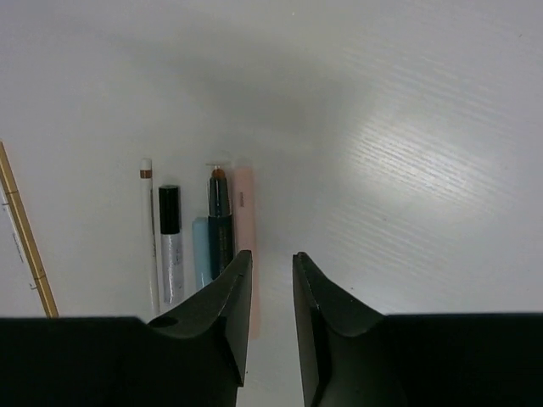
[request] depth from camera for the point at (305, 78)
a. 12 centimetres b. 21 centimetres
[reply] b
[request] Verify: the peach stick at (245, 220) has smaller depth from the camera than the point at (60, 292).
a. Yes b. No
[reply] a
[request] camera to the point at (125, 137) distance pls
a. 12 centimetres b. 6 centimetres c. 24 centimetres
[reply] c
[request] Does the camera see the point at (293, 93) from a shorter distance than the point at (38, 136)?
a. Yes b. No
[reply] a
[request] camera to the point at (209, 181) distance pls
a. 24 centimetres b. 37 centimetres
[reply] a
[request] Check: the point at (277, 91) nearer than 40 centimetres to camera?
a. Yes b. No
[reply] a
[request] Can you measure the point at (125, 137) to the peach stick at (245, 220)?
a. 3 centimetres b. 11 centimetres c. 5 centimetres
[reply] b
